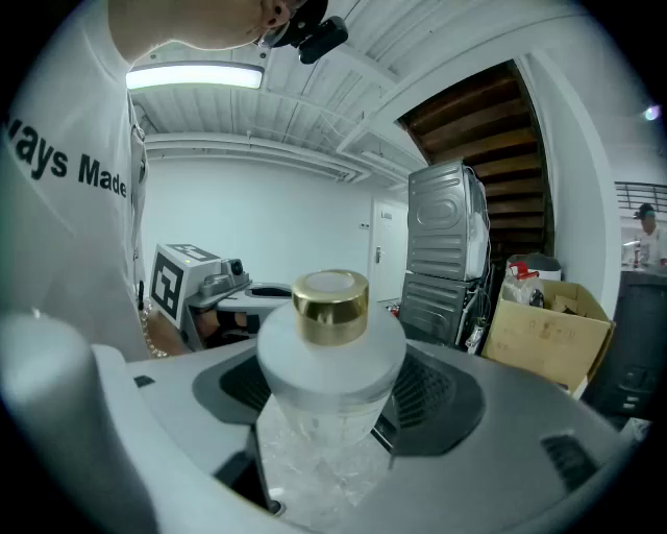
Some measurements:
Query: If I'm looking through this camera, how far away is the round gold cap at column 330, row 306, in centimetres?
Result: 5.2
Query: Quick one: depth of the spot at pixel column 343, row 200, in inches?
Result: 99.9
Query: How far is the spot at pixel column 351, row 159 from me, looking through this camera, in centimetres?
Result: 201.0
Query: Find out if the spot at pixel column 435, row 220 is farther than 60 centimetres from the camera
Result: Yes.
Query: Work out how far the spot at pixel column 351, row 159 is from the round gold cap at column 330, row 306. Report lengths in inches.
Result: 98.3
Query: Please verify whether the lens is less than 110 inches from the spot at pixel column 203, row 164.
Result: Yes.
